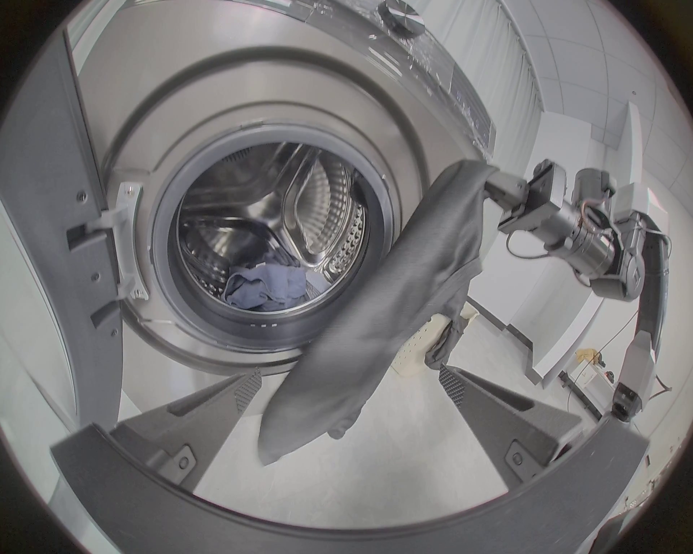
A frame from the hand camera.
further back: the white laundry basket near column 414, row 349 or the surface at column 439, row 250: the white laundry basket near column 414, row 349
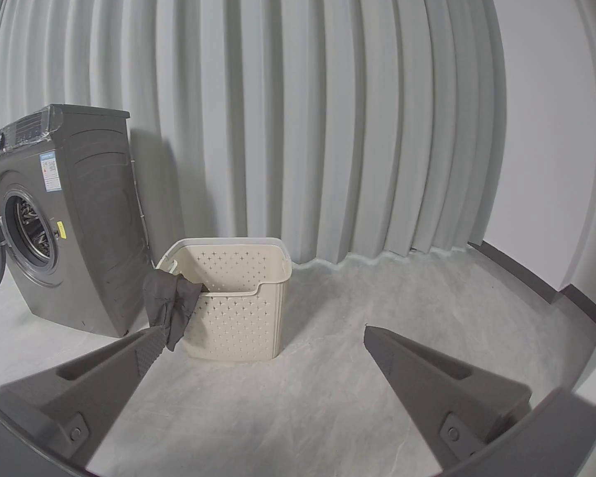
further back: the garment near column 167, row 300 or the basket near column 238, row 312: the basket
